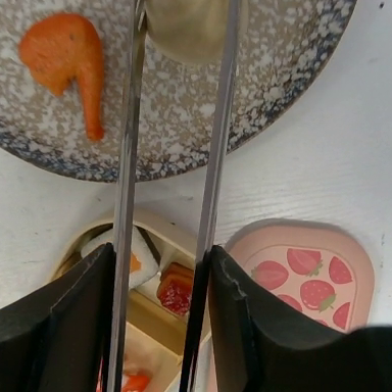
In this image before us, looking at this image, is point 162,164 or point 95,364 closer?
point 95,364

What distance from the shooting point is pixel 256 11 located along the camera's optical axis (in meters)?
0.238

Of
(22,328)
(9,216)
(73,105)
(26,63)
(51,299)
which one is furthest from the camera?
(9,216)

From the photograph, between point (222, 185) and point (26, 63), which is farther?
point (222, 185)

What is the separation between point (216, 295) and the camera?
4.60 inches

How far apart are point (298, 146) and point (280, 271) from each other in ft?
0.273

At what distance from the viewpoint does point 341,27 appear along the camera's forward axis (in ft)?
0.748

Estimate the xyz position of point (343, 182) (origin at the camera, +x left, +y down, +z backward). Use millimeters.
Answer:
(-96, -9, -264)

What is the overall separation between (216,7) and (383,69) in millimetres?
149

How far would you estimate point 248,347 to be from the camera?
70 mm

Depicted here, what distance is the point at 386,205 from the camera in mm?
267

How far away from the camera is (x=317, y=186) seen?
26.5 centimetres

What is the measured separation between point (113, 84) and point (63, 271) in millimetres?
120

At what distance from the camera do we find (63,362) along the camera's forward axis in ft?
0.260

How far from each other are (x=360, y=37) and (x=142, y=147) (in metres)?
0.148

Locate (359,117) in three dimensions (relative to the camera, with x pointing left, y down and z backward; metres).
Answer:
(-0.103, -0.049, -0.257)

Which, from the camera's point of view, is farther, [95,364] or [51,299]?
[95,364]

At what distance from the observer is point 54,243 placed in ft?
0.907

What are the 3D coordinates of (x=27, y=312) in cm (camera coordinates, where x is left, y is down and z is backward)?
(3.5, 2.4, -8.1)

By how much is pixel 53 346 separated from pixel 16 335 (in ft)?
0.043

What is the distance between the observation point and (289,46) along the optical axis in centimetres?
23.9

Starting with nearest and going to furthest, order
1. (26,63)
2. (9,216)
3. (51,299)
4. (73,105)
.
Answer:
1. (51,299)
2. (26,63)
3. (73,105)
4. (9,216)

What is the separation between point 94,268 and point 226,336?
1.69 inches
